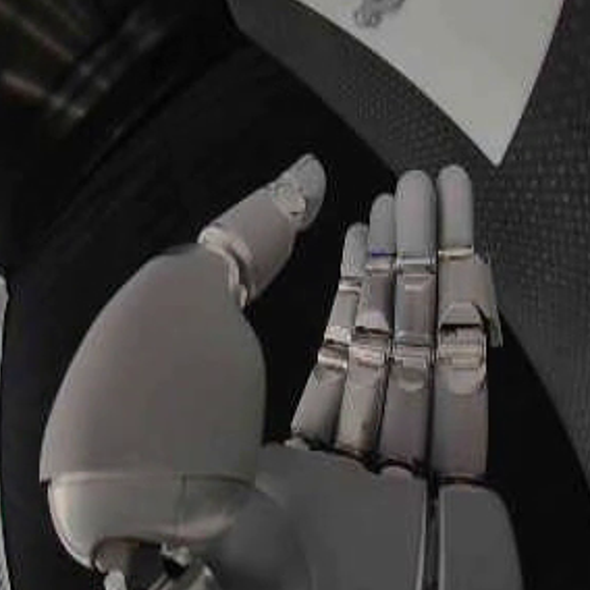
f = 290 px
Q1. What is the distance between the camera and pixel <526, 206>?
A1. The camera is 18.5 cm from pixel <526, 206>.

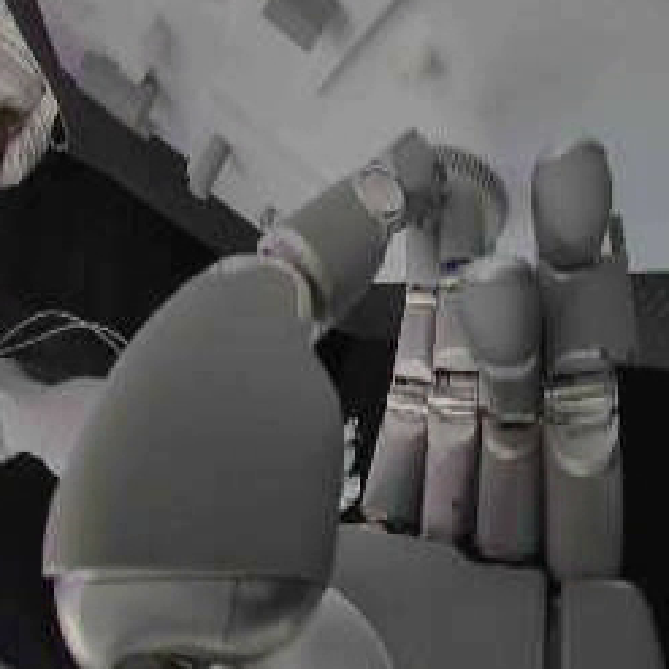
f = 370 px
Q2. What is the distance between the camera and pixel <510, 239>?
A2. The camera is 20.7 cm from pixel <510, 239>.

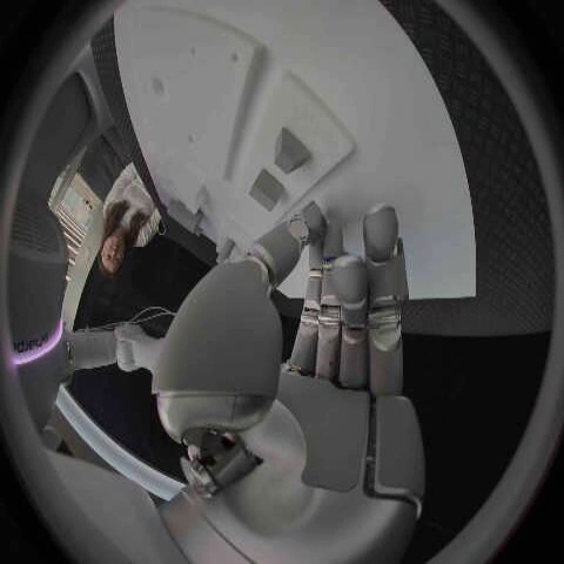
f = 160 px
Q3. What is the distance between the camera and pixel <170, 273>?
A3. The camera is 120.8 cm from pixel <170, 273>.

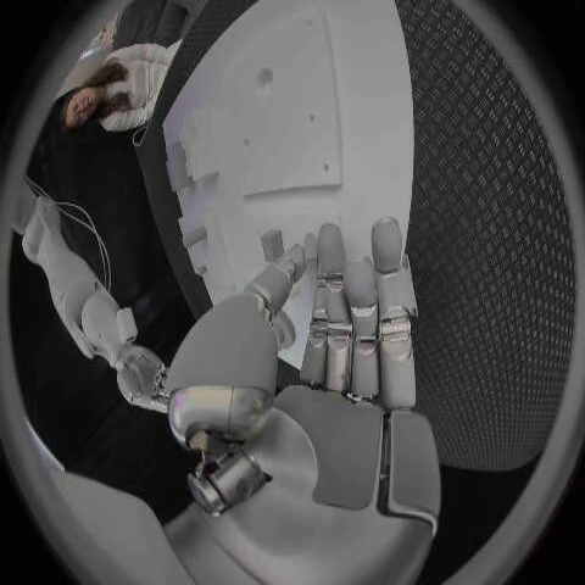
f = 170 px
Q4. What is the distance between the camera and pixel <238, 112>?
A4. The camera is 11.9 cm from pixel <238, 112>.

